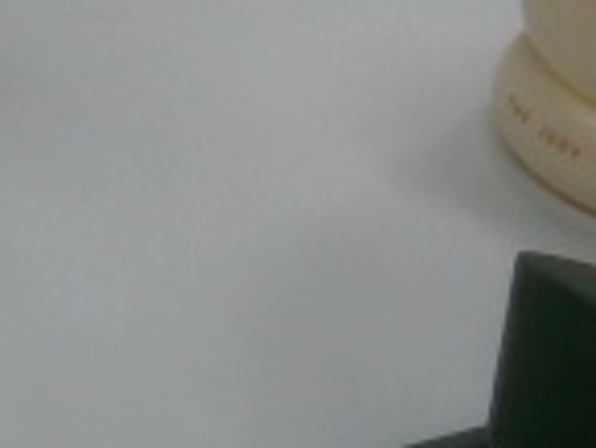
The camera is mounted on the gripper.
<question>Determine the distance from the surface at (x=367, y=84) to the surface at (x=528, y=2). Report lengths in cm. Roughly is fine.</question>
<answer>7 centimeters.</answer>
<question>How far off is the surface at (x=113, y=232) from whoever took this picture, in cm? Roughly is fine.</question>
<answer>26 centimeters.</answer>
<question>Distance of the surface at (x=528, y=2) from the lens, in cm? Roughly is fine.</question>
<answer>29 centimeters.</answer>
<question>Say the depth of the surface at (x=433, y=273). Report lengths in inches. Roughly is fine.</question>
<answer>10 inches.</answer>
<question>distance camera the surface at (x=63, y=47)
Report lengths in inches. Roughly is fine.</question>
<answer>13 inches.</answer>
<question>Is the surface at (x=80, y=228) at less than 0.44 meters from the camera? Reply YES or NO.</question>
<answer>YES.</answer>
